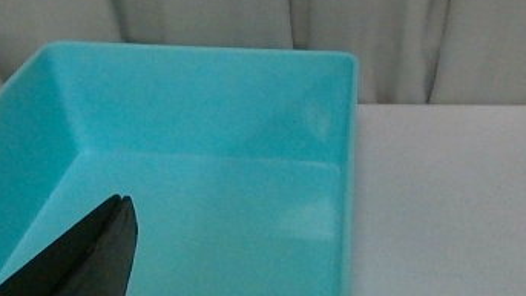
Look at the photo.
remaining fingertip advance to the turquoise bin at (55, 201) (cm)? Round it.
27 cm

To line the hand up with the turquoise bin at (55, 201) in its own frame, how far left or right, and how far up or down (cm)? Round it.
left: 21 cm; down: 25 cm

